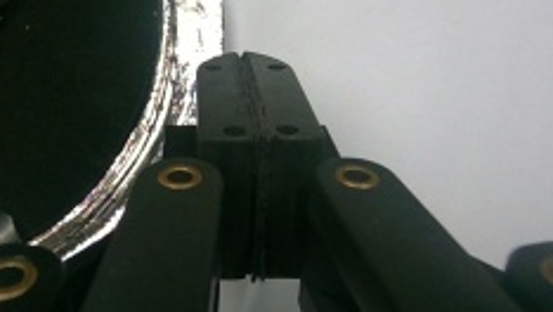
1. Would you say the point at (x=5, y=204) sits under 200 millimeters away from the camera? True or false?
True
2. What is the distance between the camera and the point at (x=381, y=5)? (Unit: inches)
About 5.2 inches
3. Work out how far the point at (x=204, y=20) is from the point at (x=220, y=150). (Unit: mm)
About 57 millimeters
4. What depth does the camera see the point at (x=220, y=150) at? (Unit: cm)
About 7.8 centimeters
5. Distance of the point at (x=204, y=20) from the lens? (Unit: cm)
About 12.4 centimeters
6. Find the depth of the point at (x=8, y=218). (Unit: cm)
About 10.1 centimeters
